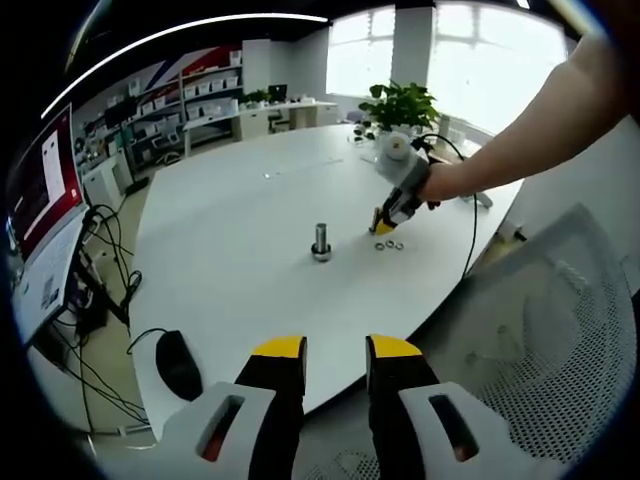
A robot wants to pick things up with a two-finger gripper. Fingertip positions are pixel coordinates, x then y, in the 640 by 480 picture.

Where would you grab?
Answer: [[310, 240], [331, 240]]

